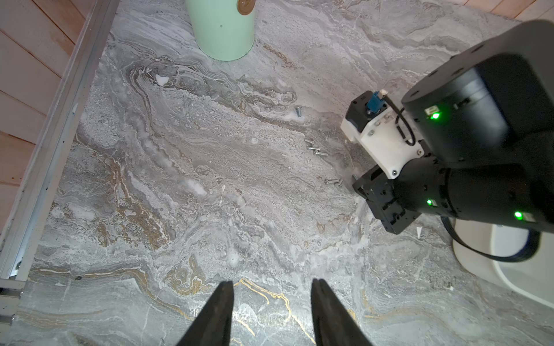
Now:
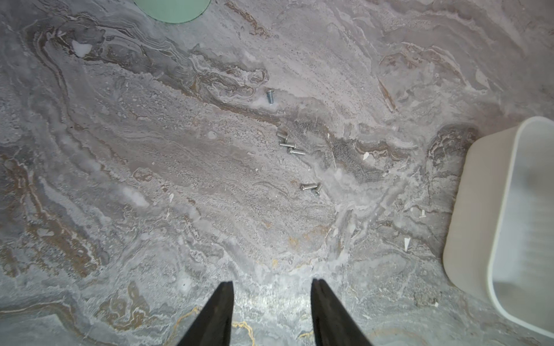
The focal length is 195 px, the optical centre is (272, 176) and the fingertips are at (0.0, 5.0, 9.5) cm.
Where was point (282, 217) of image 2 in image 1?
[311, 206]
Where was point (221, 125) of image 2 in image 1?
[261, 133]
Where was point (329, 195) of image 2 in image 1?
[349, 188]
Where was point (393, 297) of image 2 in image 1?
[410, 279]
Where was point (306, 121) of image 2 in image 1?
[328, 130]
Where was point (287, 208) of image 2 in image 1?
[315, 199]
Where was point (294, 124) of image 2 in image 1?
[318, 133]
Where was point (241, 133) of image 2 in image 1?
[277, 139]
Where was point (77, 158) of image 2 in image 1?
[155, 157]
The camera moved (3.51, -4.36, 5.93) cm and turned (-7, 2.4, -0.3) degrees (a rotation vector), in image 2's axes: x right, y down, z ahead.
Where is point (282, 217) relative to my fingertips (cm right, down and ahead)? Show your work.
Same point in image 1: (311, 206)
Lens distortion: small
Corrected for the turn = (311, 206) rotated by (7, -2.4, 0.3) degrees = (302, 182)
Parallax in y = 182 − 217 = -35 px
Pixels from centre = 182 − 176 = 6 px
Depth = (focal length × move down − pixels from centre × move ahead) / parallax = (195 × (-4.36) − 6 × 5.93) / (-35) = (-850.2 − 35.58) / (-35) = -885.78 / (-35) = 25.3 cm
Right of the camera ≈ 1.4 cm
Down from the camera ≈ 4.9 cm
Offset = (right, down, depth) − fingertips = (1.4, 4.9, 25.3) − (0.0, 5.0, 9.5) = (1.4, -0.1, 15.8) cm
If I closed now, would that point be between the fingertips? no
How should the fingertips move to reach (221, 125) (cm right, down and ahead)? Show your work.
Same point in image 1: (261, 133)
Lens distortion: small
Corrected for the turn = (261, 133) rotated by (7, -2.4, 0.3) degrees = (253, 107)
Parallax in x = 253 − 221 = 32 px
Pixels from centre = 253 − 272 = -19 px
Depth = (focal length × move right − pixels from centre × move ahead) / parallax = (195 × 3.51 − (-19) × 5.93) / 32 = (684.45 − (-112.67)) / 32 = 797.12 / 32 = 24.9 cm
Right of the camera ≈ -6.5 cm
Down from the camera ≈ -6.2 cm
Offset = (right, down, depth) − fingertips = (-6.5, -6.2, 24.9) − (0.0, 5.0, 9.5) = (-6.5, -11.2, 15.4) cm
If I closed now, would that point be between the fingertips? no
